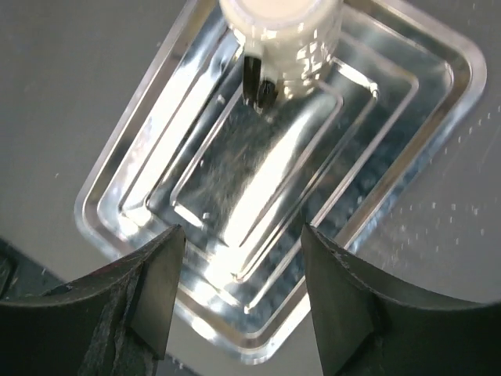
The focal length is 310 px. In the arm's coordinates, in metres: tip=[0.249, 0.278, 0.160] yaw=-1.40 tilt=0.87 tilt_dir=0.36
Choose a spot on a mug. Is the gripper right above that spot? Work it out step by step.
Mug: pixel (286, 31)
Spot straight below the gripper: (277, 208)
Gap right in the picture ≈ 0.015 m
Gap up in the picture ≈ 0.119 m
Picture right, in the arm's axes = (cos(yaw), sin(yaw)) = (cos(-1.40), sin(-1.40)) = (0.170, -0.985)
Picture up, in the arm's axes = (-sin(yaw), cos(yaw)) = (0.985, 0.170)
Move = gap right · picture right + gap up · picture up = 0.015 · (0.170, -0.985) + 0.119 · (0.985, 0.170) = (0.120, 0.005) m
Goal = tip + move = (0.249, 0.278) + (0.120, 0.005) = (0.369, 0.283) m
Length of the move = √(0.120² + 0.005²) = 0.120 m
Lined up (within 0.02 m)? 0.120 ≥ 0.02, so no
